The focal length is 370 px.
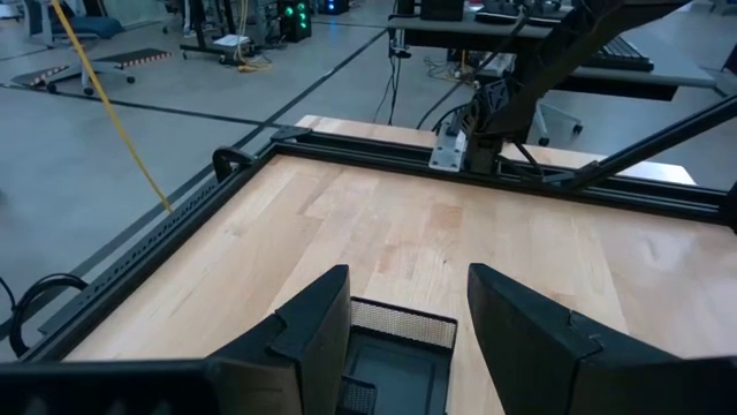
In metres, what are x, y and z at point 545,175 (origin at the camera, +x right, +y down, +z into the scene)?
(0.284, -0.058, 0.607)

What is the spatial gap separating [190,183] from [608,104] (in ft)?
10.84

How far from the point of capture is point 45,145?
2.55 meters

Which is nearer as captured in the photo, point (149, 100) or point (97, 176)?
point (97, 176)

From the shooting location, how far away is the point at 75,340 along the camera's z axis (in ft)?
1.20

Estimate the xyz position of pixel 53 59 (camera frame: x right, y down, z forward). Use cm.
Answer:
(-329.6, -157.3, 382.4)

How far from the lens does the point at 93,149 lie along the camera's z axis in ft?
8.26

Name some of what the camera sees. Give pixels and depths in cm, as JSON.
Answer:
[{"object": "organizer", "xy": [402, 323], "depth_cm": 36.0}]

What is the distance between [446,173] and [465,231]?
13.1cm

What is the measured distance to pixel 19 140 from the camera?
260.3 cm

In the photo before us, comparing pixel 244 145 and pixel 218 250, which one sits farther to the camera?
pixel 244 145

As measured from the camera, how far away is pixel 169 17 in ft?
17.01

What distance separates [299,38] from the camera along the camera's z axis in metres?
4.90

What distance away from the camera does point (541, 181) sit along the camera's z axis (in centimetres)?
58.4

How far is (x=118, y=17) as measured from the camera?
4573 mm

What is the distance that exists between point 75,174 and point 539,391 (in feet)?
9.45

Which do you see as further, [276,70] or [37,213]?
[276,70]

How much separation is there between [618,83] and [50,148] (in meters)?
3.24
